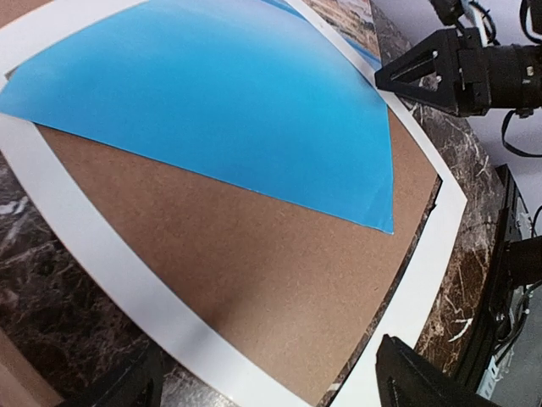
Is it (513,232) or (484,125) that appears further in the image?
(484,125)

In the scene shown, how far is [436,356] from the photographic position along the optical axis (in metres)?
0.21

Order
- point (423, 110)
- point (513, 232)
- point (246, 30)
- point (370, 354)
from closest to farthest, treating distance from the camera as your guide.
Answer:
1. point (370, 354)
2. point (246, 30)
3. point (423, 110)
4. point (513, 232)

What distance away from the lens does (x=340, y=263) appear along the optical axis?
0.19 m

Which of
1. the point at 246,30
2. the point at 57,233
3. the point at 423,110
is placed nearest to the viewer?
the point at 57,233

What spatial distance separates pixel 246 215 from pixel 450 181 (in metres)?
0.25

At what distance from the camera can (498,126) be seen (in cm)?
37.2

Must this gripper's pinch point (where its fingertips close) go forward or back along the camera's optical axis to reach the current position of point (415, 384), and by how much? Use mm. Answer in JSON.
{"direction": "back", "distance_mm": 30}

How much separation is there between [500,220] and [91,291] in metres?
0.48

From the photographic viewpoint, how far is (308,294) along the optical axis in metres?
0.17

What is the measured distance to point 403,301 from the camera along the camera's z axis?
20.5 cm

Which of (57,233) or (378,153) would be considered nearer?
(57,233)

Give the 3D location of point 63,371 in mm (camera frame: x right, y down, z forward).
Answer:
(-102, 85, 107)

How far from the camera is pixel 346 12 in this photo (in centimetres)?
29.4

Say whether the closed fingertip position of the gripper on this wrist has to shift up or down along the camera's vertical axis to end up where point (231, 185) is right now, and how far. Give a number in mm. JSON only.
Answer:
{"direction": "up", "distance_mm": 65}

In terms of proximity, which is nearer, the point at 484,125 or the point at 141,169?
the point at 141,169

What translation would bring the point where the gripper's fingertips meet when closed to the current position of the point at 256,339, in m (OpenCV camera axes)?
(-0.007, 0.022, 0.060)

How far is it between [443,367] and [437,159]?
0.22m

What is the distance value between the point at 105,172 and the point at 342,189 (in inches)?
6.20

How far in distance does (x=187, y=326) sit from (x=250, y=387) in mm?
51

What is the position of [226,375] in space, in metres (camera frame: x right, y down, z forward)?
(-0.020, 0.093, 0.140)

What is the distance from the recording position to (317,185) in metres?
0.20

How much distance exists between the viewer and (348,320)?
0.18 meters

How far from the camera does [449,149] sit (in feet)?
0.99

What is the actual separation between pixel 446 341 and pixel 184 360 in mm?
237

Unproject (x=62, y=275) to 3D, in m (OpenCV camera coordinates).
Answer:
(-0.103, 0.036, 0.121)

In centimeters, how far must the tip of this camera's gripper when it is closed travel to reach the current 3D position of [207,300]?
6.4
